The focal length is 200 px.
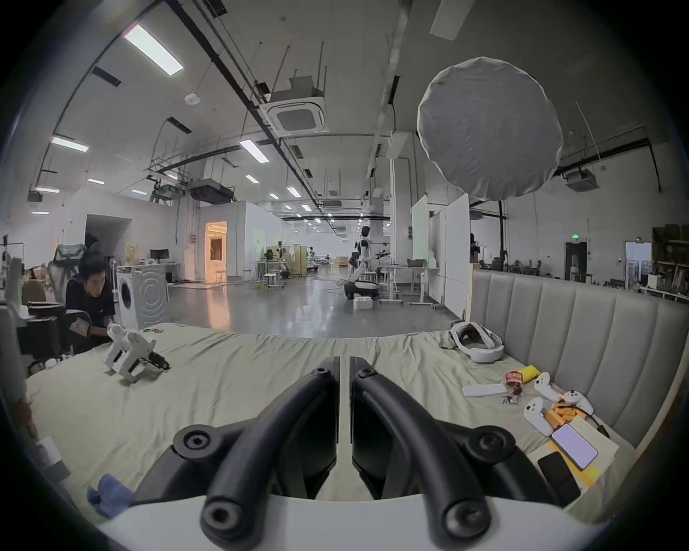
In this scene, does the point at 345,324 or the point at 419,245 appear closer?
the point at 345,324

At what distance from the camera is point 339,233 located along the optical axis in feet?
22.719

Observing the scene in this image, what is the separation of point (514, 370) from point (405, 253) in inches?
208.62

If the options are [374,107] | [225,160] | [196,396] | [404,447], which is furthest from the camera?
[225,160]

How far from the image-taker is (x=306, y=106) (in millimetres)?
2387

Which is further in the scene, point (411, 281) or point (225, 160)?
point (225, 160)

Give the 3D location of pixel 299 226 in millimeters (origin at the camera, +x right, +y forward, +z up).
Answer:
(-1651, 7166, 1818)

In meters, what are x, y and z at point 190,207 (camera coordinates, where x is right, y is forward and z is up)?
(-5.622, 5.814, 2.524)

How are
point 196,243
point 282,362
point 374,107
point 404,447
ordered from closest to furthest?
point 404,447, point 282,362, point 374,107, point 196,243

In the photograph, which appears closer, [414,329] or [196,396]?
[196,396]

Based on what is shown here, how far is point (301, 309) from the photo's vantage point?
139.84 inches

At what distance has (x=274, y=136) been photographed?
396.0 centimetres

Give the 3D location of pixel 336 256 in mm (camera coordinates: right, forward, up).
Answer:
(-281, 7032, 675)

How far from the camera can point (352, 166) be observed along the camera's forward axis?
678.5 centimetres

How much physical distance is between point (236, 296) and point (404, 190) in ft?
18.057

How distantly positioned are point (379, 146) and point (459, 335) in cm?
677.1

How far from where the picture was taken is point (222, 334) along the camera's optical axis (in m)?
0.948

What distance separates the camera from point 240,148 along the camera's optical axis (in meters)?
3.877

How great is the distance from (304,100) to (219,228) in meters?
6.135

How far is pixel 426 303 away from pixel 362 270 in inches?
56.83

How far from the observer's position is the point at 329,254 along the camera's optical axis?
7.065 m

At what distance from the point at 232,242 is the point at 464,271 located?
274.85 inches

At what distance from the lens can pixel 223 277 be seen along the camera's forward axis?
6472mm
